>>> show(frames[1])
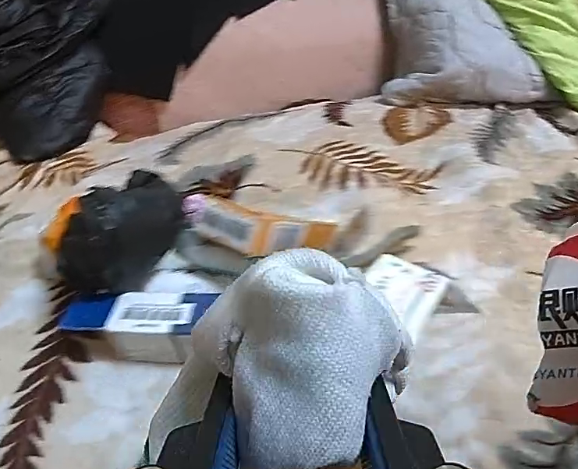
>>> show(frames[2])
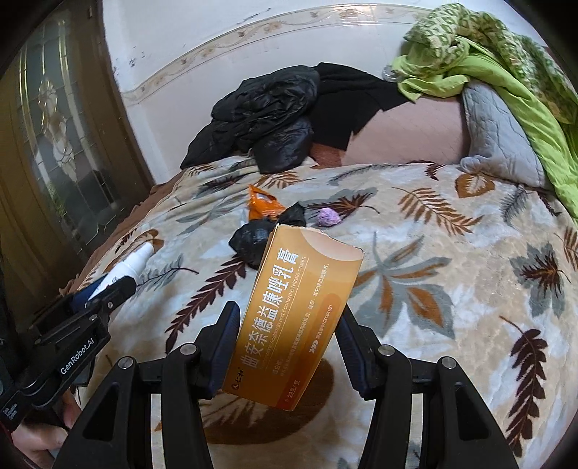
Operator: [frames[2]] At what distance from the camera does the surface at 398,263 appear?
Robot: Its depth is about 235 mm.
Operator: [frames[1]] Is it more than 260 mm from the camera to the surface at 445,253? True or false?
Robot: true
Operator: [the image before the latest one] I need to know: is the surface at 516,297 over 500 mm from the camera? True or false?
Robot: false
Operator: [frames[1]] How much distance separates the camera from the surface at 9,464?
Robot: 198 mm or so.
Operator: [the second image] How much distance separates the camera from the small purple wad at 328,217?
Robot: Its depth is about 313 mm.
